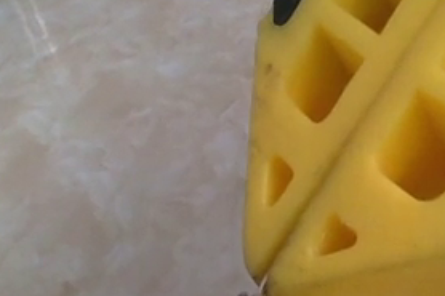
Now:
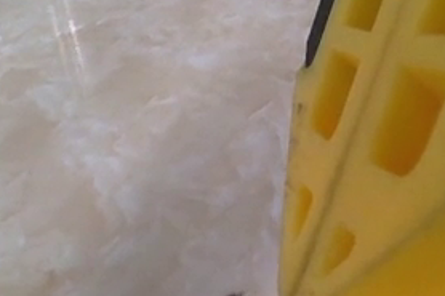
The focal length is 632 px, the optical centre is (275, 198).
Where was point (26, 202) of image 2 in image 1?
[34, 223]
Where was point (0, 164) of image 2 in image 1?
[5, 191]
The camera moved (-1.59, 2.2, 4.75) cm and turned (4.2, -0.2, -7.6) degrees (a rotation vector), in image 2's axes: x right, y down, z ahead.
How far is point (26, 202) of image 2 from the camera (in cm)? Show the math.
Match in image 1: (34, 223)
Lens distortion: small
Without the rotation = (34, 223) rotated by (-4.2, 0.2, 7.6) degrees = (31, 237)
Shift in y = 237 - 202 = 35 px
Pixels from centre = 237 - 198 = 39 px
Depth = (focal length * move down - pixels from centre * move ahead) / shift = (632 * 2.2 - 39 * 4.75) / 35 = (1390.4 - 185.25) / 35 = 1205.15 / 35 = 34.4 cm
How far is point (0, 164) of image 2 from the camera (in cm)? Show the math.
Match in image 1: (5, 191)
Lens distortion: small
Without the rotation = (5, 191) rotated by (-4.2, 0.2, 7.6) degrees = (8, 202)
Shift in y = 202 - 164 = 38 px
Pixels from centre = 202 - 198 = 4 px
Depth = (focal length * move down - pixels from centre * move ahead) / shift = (632 * 2.2 - 4 * 4.75) / 38 = (1390.4 - 19) / 38 = 1371.4 / 38 = 36.1 cm
